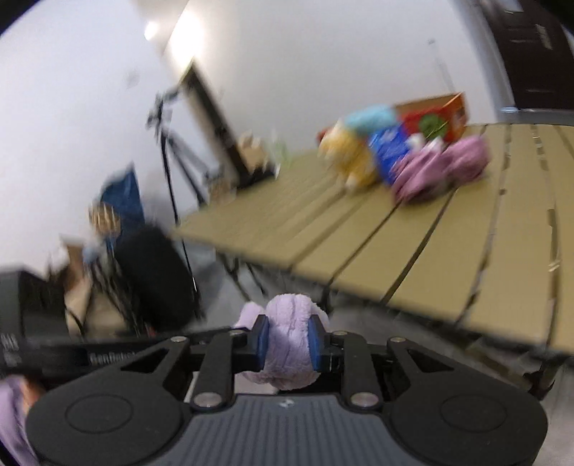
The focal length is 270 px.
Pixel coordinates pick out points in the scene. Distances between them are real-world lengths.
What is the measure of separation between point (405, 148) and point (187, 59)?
149.72 inches

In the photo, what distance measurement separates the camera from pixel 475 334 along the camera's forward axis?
0.393ft

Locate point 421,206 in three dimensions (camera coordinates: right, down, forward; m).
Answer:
(0.141, -0.055, 0.254)

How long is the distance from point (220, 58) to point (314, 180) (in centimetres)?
286.1

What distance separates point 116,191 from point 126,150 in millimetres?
329

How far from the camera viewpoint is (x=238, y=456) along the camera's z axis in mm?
39

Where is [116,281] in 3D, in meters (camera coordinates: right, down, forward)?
(-0.712, 0.097, 0.946)

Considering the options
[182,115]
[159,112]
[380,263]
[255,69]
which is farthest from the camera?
[255,69]

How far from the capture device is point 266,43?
5.871 ft

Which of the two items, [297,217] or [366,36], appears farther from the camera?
[366,36]

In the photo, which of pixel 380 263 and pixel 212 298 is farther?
pixel 212 298

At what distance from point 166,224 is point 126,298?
2.094 ft

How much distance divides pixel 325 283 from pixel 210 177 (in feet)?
2.26

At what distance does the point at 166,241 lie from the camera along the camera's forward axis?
1117mm

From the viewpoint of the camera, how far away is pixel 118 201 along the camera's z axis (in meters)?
1.09

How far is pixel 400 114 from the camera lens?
59.4 cm

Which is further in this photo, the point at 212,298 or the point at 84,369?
the point at 212,298

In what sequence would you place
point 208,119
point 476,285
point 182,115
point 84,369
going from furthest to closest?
point 208,119 > point 182,115 > point 476,285 > point 84,369

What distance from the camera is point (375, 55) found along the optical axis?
1298 millimetres

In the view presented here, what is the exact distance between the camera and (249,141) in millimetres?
852

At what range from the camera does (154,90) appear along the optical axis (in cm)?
123.6

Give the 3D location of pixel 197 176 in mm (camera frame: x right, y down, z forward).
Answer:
(-549, -498, 1499)

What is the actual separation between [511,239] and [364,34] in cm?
183.7
